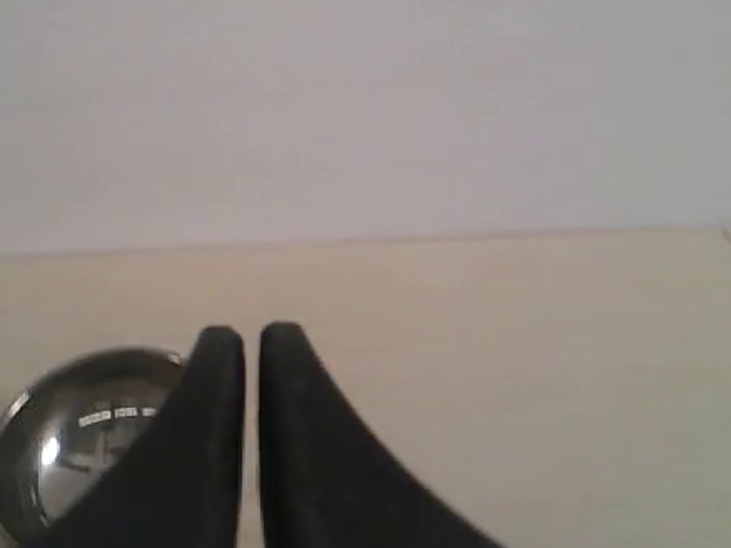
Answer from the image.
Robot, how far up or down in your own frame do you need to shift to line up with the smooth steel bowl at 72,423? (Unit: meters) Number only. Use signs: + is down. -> 0.244
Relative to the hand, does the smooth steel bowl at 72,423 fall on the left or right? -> left
